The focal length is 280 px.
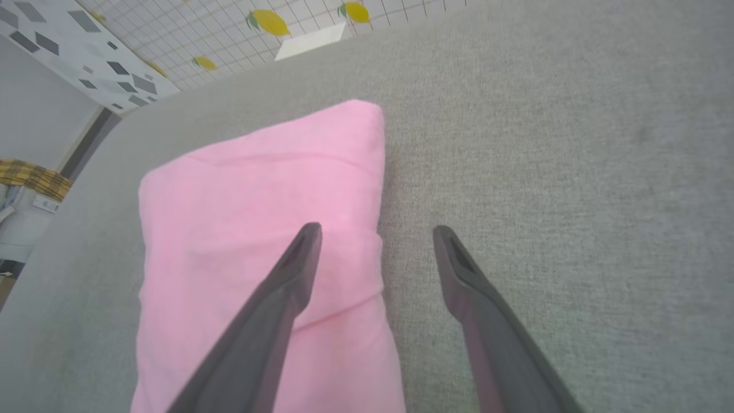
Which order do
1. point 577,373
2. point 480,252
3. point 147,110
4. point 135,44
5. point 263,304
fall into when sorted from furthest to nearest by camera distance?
point 135,44 → point 147,110 → point 480,252 → point 577,373 → point 263,304

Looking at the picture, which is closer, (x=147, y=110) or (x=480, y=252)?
(x=480, y=252)

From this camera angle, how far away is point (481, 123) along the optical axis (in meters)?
0.174

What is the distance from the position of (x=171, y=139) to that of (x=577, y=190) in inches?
15.64

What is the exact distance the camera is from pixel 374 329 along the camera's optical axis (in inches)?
4.57

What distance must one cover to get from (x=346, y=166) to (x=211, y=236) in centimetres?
8.2

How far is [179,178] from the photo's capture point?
0.177 m

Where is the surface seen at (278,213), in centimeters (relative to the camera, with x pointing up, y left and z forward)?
(-0.4, 4.3, 13.9)

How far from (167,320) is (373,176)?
0.130 m

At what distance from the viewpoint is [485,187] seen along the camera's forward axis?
15.4cm

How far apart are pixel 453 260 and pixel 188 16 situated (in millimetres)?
1078

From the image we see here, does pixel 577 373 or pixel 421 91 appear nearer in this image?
pixel 577 373

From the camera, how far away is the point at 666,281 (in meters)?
0.106

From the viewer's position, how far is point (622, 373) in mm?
100

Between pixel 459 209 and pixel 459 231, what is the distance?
13 mm

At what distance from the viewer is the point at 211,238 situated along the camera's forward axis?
0.150m

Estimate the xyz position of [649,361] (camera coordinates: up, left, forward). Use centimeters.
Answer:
(-5.7, -10.3, 9.9)

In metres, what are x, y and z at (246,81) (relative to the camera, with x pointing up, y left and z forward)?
(0.150, 0.146, 0.341)

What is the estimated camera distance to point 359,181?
0.135 m

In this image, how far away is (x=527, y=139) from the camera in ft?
0.516

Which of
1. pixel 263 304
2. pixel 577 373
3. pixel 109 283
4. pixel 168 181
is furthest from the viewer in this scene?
pixel 109 283

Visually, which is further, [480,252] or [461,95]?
[461,95]

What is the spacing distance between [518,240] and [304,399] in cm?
11.5
